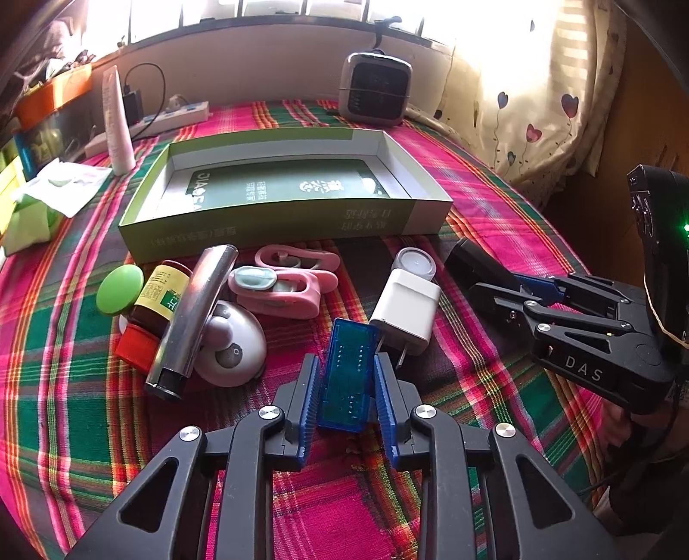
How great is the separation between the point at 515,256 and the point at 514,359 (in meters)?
0.12

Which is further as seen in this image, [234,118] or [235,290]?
[234,118]

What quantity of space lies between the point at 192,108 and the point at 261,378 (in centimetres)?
47.3

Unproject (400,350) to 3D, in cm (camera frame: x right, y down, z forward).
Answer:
(3.0, 3.1, 13.8)

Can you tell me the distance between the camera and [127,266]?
111 millimetres

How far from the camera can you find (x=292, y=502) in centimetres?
8.7

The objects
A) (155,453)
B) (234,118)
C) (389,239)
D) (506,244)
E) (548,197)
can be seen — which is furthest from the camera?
(548,197)

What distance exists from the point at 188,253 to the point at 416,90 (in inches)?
26.31

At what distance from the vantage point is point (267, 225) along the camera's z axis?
160 mm

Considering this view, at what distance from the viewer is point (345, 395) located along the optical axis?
11.1cm

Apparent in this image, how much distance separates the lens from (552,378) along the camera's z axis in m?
0.14

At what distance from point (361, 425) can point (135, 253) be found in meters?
0.17

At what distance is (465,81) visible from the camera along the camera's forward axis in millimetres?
448

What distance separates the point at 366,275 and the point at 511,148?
566 millimetres

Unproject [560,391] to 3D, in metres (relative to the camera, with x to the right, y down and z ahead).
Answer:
(0.158, 0.072, 0.135)

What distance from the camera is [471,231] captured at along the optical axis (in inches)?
8.97

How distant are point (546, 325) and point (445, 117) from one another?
0.67 metres

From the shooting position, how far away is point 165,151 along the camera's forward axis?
0.19 m

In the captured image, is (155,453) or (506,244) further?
(506,244)

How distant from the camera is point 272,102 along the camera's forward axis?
442 millimetres

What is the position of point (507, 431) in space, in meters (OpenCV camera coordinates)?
(0.049, 0.042, 0.060)

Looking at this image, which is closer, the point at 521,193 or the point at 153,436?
the point at 153,436

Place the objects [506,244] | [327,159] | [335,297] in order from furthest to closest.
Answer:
[327,159] → [506,244] → [335,297]
